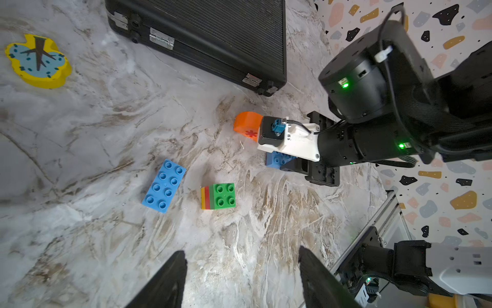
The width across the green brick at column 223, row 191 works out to 3 centimeters.
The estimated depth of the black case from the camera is 29 centimeters.
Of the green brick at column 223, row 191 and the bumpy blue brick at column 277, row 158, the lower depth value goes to the green brick.
